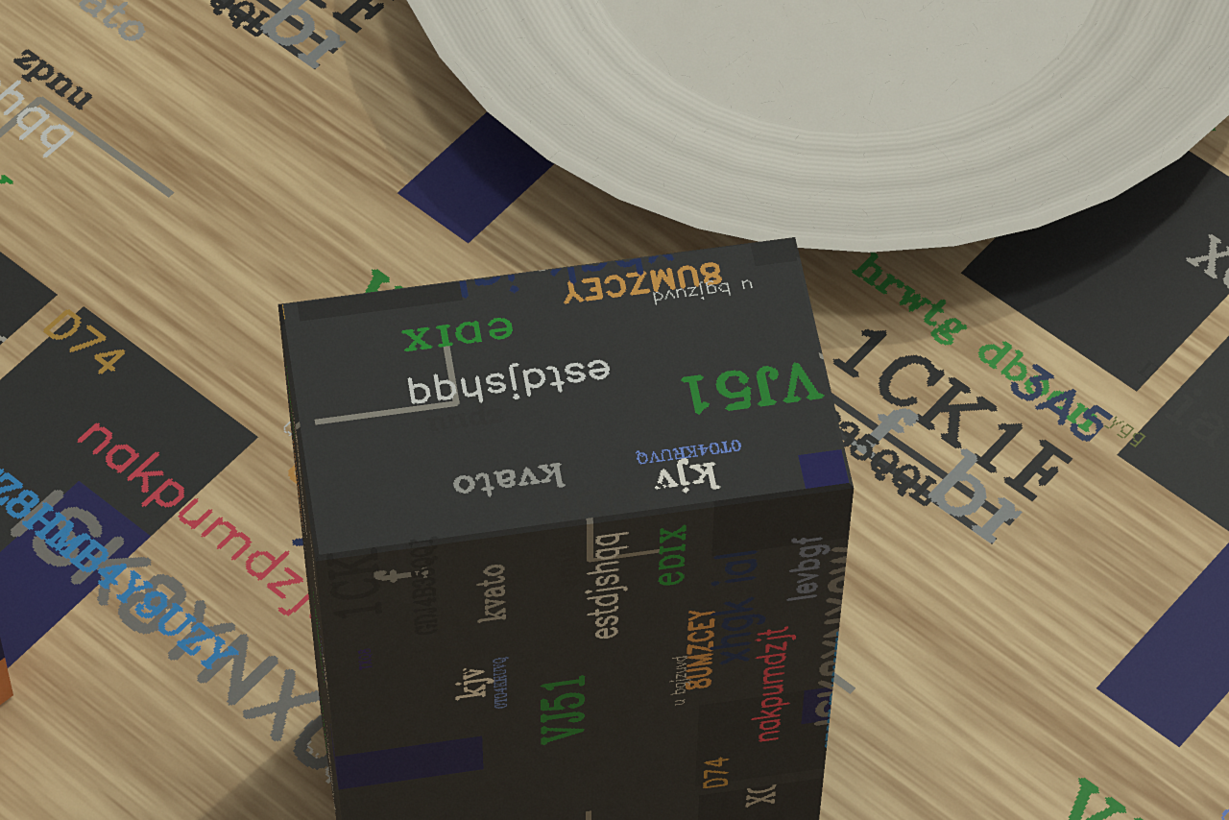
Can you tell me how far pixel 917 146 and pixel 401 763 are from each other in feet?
0.823

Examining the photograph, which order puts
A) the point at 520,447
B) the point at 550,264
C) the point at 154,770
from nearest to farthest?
1. the point at 520,447
2. the point at 154,770
3. the point at 550,264

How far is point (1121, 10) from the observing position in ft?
3.365

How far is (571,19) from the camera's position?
1021 millimetres

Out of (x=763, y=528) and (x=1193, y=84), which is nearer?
(x=763, y=528)

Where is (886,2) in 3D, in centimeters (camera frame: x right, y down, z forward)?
(6.8, -10.2, 103.0)

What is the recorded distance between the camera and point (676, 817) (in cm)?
86.3

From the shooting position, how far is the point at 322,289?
0.985 meters

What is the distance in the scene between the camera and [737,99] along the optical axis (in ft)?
3.321

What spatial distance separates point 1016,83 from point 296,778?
0.843 feet

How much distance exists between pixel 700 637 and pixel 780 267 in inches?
2.91

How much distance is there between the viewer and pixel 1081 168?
3.227 ft

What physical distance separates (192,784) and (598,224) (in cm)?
17.8

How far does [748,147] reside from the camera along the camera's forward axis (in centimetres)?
99.9

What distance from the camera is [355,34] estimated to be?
1028 mm

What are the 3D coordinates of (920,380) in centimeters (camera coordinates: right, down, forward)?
(7.2, -0.7, 97.1)

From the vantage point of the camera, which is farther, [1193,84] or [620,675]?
[1193,84]

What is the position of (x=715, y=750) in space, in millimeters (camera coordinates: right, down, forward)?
(21, 70, 842)

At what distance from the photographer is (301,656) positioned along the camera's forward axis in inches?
36.56

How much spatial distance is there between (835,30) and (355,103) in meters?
0.121

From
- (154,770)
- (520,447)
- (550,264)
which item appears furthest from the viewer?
(550,264)

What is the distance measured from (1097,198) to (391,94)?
0.582ft

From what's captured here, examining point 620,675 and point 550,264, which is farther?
point 550,264
